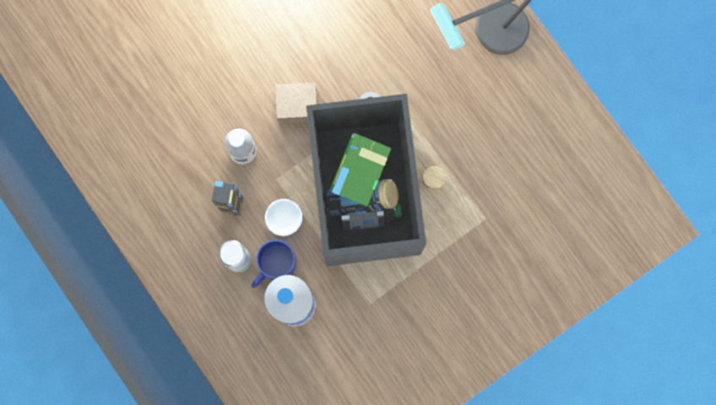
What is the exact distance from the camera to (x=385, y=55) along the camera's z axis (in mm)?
2525

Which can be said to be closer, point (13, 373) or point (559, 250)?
point (559, 250)

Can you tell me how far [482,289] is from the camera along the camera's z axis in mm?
2453

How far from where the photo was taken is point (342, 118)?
2.390m

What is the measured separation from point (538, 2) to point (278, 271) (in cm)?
146.9

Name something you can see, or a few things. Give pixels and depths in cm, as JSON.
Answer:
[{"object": "jar", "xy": [376, 202], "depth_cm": 231.4}, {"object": "mug", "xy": [274, 261], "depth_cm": 245.8}]

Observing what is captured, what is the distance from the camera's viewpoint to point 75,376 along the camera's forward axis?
3.346m

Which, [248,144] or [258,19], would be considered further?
[258,19]

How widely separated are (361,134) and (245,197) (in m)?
0.283

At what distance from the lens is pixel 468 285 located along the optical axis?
2.454m

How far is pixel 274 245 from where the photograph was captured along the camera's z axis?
8.052 feet

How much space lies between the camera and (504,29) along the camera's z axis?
251.5cm

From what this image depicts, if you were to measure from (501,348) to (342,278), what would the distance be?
1.191 feet

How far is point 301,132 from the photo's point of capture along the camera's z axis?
2501 millimetres

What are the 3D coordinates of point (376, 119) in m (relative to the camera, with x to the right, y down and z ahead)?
(0.040, -0.174, 2.439)

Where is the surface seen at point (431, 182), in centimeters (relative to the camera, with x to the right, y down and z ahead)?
(15.4, -4.2, 246.3)

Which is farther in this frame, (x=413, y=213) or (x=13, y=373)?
(x=13, y=373)

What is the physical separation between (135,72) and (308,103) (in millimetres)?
390
